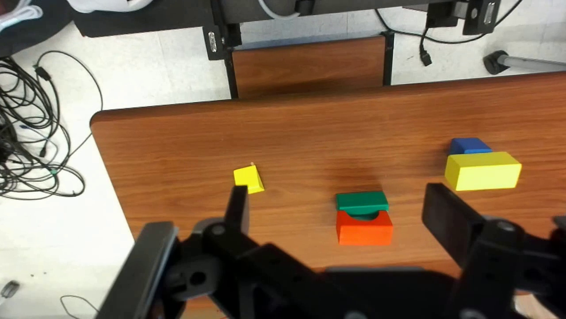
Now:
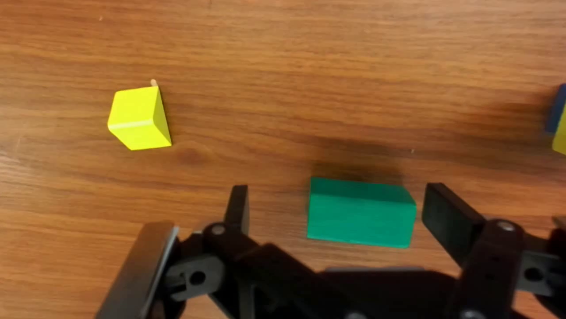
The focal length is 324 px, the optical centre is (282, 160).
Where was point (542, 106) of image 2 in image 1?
[445, 148]
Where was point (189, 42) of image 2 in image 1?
[269, 144]
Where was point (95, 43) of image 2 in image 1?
[221, 150]
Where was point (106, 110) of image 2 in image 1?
[231, 178]
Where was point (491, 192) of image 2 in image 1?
hidden
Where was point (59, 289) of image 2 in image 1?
hidden
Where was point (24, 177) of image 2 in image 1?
[189, 214]
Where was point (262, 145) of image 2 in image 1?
[310, 183]
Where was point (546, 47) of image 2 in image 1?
[443, 123]
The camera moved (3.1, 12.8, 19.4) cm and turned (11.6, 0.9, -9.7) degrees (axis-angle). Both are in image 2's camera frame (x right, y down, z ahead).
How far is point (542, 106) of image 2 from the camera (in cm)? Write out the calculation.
Match in image 1: (445, 148)
Lens distortion: small
Corrected for the turn = (445, 148) rotated by (-11.6, -0.9, 9.7) degrees = (436, 241)
Parallax in y = 241 - 106 = 135 px
Pixels from centre = 241 - 160 = 81 px
Depth = (focal length * move down - pixels from centre * move ahead) / parallax = (324 * 12.8 - 81 * 19.4) / 135 = (4147.2 - 1571.4) / 135 = 2575.8 / 135 = 19.1 cm
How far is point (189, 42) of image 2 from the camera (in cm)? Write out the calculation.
Match in image 1: (269, 144)
Lens distortion: small
Corrected for the turn = (269, 144) rotated by (-11.6, -0.9, 9.7) degrees = (261, 207)
Parallax in y = 207 - 42 = 165 px
Pixels from centre = 207 - 160 = 47 px
Depth = (focal length * move down - pixels from centre * move ahead) / parallax = (324 * 12.8 - 47 * 19.4) / 165 = (4147.2 - 911.8) / 165 = 3235.4 / 165 = 19.6 cm
